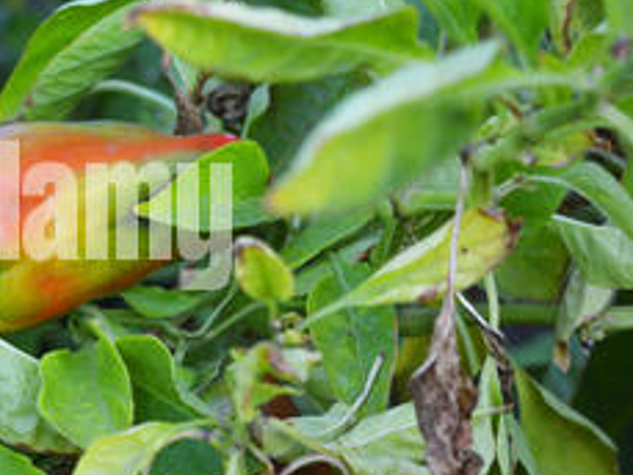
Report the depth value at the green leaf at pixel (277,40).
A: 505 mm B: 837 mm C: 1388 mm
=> A
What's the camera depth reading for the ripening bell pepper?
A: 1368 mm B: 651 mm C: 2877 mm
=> B
